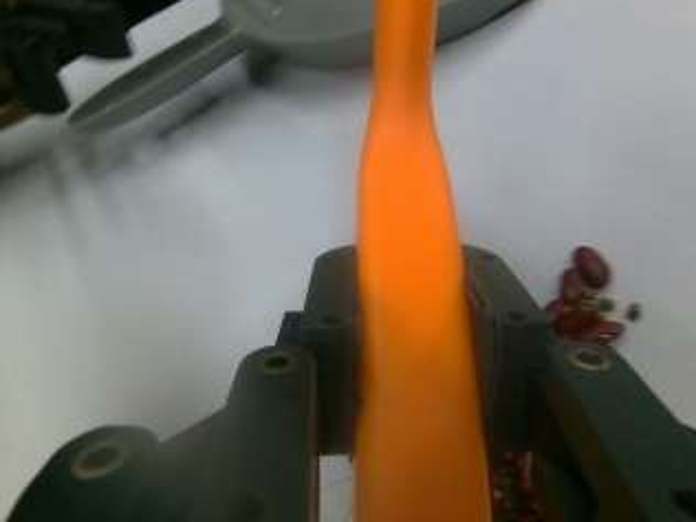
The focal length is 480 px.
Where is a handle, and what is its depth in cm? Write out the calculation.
Pixel: (197, 53)
Opposite edges: (78, 127), (237, 31)
Size in the image = sqrt((237 - 78)**2 + (127 - 31)**2) = 186 px
True size ~ 10.0 cm
Depth = focal length * true size / size in the image = 480 * 10.0 / 186 = 25.8 cm
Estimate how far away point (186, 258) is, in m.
0.228
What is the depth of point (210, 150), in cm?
27.1
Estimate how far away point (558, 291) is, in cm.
16.5
